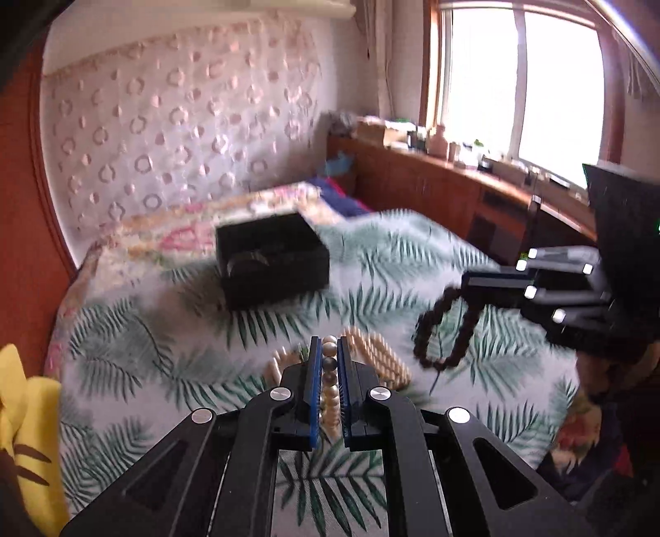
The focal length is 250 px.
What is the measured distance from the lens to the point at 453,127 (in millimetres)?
1539

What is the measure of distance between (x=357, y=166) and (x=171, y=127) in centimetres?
150.7

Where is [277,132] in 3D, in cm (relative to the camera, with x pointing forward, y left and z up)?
(181.6, 42.8, 122.7)

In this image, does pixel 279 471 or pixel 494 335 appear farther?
pixel 494 335

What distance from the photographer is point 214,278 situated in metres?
0.33

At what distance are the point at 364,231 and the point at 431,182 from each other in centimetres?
117.8

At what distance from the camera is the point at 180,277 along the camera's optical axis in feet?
1.08

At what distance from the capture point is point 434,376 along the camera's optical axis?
224 mm

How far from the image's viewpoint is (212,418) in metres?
0.06

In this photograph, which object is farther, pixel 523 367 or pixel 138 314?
pixel 138 314

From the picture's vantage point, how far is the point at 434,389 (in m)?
0.21

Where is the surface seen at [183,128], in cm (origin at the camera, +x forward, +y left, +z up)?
(140.7, 109.1, 114.0)

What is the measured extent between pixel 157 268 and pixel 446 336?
0.95 m

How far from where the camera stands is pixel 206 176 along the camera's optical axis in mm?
1740

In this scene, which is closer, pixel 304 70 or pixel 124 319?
pixel 124 319

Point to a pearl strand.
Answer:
(330, 372)

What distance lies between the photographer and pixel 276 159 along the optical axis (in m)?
1.95

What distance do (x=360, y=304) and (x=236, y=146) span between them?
196.9cm
